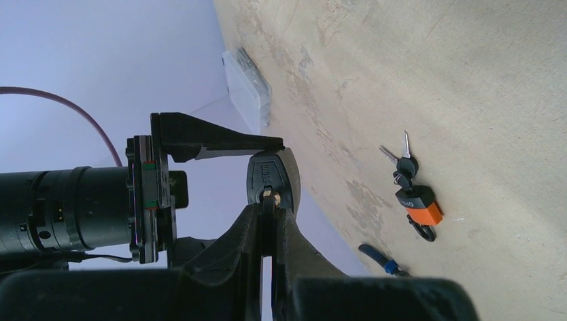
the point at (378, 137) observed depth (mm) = 367
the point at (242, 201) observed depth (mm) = 808
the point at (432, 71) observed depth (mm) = 245
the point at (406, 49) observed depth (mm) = 259
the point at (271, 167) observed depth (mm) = 183
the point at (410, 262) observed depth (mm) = 469
